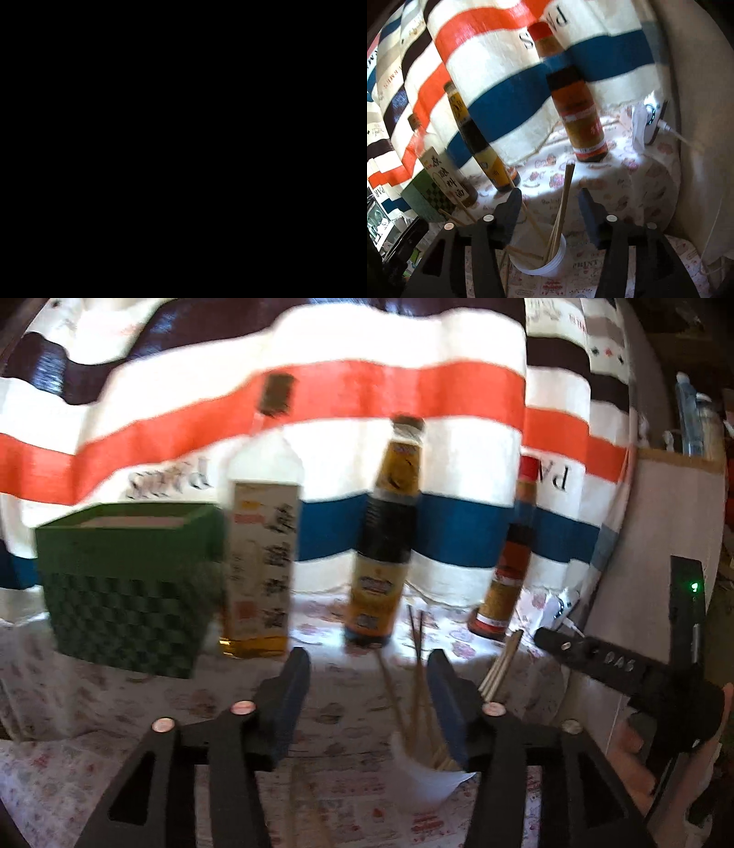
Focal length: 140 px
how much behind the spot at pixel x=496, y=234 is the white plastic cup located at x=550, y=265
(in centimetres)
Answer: That's about 8.7 cm.
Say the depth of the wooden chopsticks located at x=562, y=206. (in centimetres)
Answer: The camera is 17.3 cm from the wooden chopsticks located at x=562, y=206.
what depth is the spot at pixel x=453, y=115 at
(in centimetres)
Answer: Depth: 20.1 cm.
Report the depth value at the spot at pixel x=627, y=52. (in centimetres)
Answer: I'd estimate 14.1 cm.
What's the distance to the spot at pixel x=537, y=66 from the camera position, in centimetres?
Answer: Its depth is about 19.1 cm.
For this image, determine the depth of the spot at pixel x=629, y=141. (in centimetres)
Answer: It's roughly 24.0 cm from the lens.
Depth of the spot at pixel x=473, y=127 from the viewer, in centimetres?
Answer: Looks like 21.3 cm.
